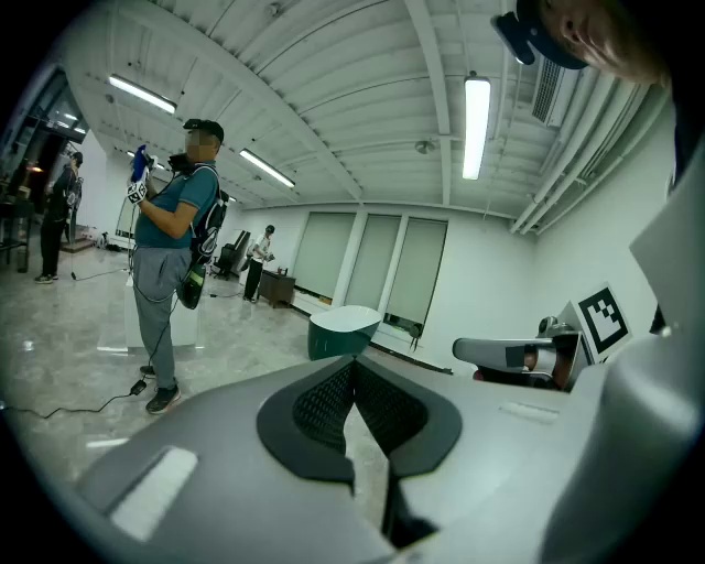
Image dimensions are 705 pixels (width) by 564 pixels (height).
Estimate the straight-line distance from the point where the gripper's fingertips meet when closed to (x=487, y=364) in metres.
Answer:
0.121

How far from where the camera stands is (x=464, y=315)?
7.866ft

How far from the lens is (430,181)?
7.778ft

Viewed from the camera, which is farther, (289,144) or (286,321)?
(286,321)

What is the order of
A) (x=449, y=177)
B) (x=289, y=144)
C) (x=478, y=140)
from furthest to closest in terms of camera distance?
(x=289, y=144), (x=449, y=177), (x=478, y=140)

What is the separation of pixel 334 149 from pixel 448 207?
2116 mm

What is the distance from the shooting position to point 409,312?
2894mm

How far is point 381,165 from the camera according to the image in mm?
2349

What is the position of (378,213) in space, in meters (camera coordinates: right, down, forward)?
(0.448, -1.359, 3.394)

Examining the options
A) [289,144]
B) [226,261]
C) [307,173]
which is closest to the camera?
[289,144]

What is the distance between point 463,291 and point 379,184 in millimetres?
2437

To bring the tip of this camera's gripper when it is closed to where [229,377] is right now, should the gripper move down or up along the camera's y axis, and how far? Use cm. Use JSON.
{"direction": "down", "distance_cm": 80.8}

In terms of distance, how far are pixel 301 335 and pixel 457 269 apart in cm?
281.0

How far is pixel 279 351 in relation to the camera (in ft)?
5.978

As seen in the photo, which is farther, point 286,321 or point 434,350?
point 286,321

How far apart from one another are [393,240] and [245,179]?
13.577 ft

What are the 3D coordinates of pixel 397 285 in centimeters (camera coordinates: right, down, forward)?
(74.5, 16.7, 306.0)

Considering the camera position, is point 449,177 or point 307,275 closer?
point 449,177

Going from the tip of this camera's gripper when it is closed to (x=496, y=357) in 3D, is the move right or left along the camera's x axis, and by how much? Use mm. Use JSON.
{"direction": "right", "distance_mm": 122}

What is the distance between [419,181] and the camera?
247.2 centimetres

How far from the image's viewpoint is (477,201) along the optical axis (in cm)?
235.7

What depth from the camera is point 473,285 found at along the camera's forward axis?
2412mm

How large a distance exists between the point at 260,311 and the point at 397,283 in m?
2.724

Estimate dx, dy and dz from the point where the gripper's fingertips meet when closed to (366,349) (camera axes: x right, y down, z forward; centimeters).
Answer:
(14.5, 119.3, 259.1)

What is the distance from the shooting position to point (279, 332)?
2371 millimetres

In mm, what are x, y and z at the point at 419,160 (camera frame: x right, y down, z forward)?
(877, -1661, 2002)

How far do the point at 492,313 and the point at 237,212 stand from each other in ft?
26.493
